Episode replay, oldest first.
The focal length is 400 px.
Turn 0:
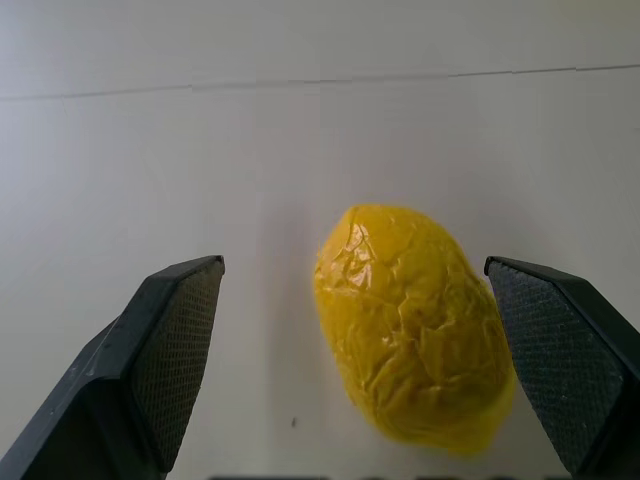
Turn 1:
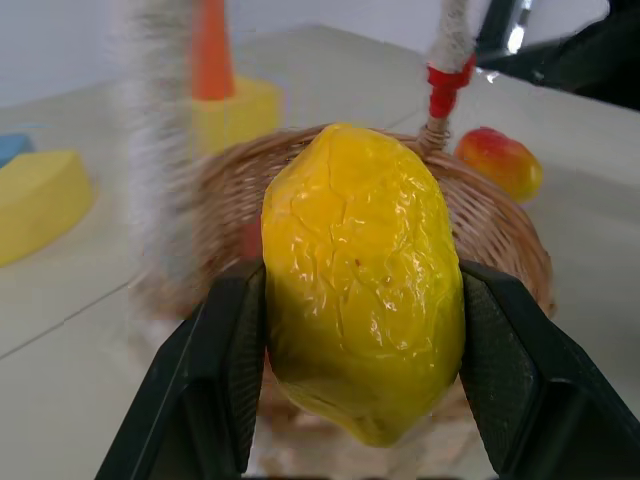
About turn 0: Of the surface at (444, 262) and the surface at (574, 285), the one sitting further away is the surface at (444, 262).
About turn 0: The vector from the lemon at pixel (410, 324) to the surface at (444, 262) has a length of 2 centimeters.
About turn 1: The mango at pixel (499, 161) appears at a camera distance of 36 centimeters.
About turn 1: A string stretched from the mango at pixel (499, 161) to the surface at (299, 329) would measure 34 centimeters.
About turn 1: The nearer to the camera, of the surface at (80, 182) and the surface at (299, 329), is the surface at (299, 329).
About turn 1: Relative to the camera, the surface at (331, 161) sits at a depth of 9 centimeters.
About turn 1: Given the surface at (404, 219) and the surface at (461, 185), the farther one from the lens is the surface at (461, 185).
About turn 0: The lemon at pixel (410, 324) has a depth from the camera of 9 centimeters.
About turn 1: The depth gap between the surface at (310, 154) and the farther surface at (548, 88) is 54 centimeters.
